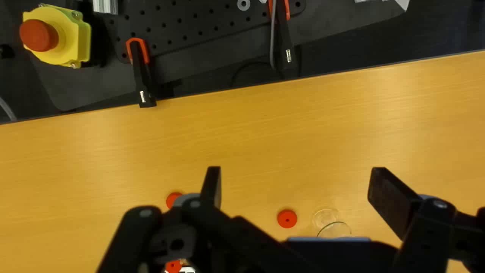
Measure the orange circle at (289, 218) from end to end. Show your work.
Physical size ≈ 3.8 cm
Opposite edges: (277, 218), (297, 218)
Size in pixels = 297 - 277 = 20 px
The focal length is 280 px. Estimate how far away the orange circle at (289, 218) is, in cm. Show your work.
Depth = focal length × physical size / size in pixels = 280 × 3.8 / 20 = 53.2 cm
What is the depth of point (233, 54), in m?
0.449
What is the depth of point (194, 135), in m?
0.492
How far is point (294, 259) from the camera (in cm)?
7.6
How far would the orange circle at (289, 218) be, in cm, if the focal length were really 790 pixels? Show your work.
Depth = focal length × physical size / size in pixels = 790 × 3.8 / 20 = 150.1 cm
